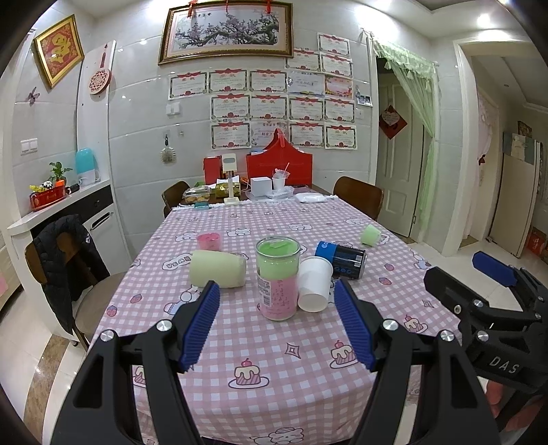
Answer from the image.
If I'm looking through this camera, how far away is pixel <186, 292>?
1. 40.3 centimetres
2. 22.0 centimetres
1
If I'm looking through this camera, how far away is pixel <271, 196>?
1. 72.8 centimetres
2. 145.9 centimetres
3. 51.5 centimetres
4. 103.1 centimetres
4
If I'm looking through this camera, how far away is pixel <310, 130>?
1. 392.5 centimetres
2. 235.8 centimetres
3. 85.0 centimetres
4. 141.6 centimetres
4
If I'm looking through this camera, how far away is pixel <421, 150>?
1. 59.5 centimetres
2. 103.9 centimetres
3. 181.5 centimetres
3
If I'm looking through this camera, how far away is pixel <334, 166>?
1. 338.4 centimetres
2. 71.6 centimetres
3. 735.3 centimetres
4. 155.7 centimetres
4
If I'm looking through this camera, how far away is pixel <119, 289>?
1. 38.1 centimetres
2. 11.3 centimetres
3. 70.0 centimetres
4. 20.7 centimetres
1
